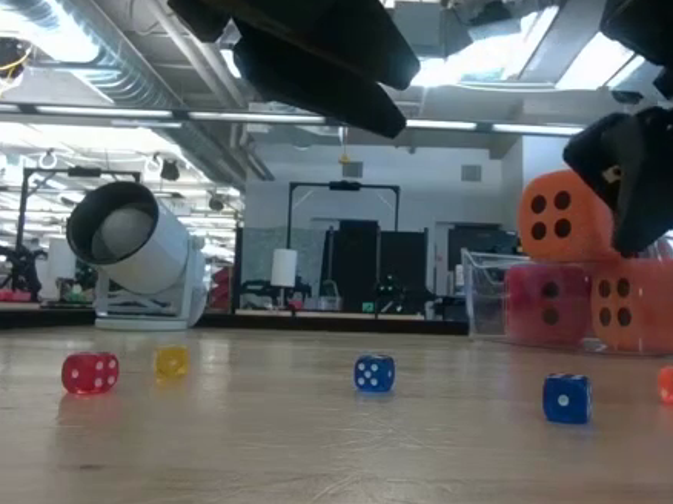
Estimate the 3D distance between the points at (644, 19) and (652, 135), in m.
0.055
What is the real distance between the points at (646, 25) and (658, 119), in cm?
4.7
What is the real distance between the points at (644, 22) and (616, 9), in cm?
1.5
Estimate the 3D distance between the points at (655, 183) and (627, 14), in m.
0.081
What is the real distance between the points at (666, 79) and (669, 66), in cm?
1.1
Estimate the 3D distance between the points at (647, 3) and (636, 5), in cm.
0.4
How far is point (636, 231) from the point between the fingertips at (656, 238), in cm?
2.2
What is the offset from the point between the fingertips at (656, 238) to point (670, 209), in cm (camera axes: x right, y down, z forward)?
2.5, -1.5, 3.4
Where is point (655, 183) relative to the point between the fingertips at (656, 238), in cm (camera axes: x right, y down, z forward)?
1.8, -2.8, 3.5
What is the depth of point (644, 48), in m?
0.251
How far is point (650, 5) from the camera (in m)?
0.228
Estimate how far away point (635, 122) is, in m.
0.251
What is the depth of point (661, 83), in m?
0.259
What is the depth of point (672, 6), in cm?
22.5
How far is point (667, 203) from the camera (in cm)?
24.3
